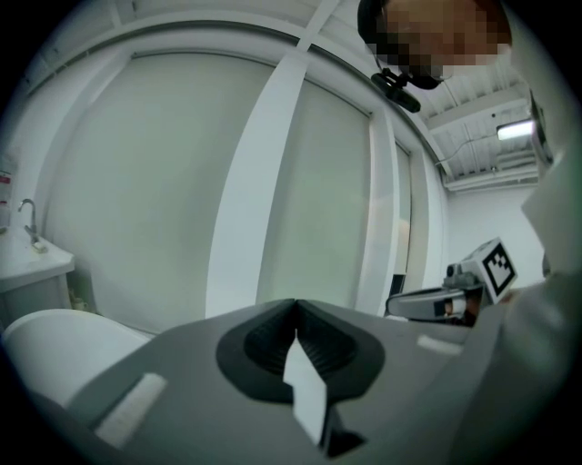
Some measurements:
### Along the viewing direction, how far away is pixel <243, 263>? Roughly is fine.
21 inches

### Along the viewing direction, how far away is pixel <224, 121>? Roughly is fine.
26 inches

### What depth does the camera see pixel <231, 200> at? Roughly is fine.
21 inches

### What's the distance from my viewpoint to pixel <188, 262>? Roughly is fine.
23 inches

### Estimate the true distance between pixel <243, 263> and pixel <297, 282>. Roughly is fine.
16 inches

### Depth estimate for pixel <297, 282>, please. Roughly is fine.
33 inches

